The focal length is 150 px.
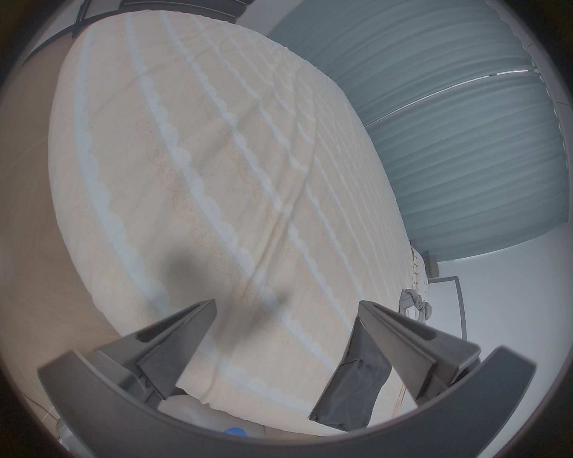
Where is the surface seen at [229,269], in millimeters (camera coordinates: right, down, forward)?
(-50, 35, 129)

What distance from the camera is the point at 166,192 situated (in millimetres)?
104

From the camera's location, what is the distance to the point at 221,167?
14.3 centimetres

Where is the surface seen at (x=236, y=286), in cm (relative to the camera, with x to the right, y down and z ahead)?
(-4.4, 5.2, 13.0)

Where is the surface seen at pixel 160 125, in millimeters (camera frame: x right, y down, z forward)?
(-118, -98, 103)

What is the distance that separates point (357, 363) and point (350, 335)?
53mm

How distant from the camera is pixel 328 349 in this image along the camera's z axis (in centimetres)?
19.2

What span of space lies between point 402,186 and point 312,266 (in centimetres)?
163.2

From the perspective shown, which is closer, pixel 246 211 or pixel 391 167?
pixel 246 211

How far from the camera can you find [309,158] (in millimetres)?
252

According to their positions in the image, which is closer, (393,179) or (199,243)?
(199,243)

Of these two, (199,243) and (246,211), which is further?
(246,211)

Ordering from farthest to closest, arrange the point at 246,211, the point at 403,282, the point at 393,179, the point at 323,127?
the point at 393,179, the point at 403,282, the point at 323,127, the point at 246,211

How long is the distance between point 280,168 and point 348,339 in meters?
0.31

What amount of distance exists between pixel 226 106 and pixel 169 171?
0.12m

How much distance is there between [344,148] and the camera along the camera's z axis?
419 mm

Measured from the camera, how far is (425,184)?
1.14 metres

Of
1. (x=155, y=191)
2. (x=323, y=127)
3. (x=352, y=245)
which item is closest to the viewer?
(x=155, y=191)

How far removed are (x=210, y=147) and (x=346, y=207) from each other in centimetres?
28.1

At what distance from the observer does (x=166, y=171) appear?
0.11 m

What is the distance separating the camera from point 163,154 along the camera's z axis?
0.10m

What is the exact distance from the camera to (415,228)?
139.2 cm

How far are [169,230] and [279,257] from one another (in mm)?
110
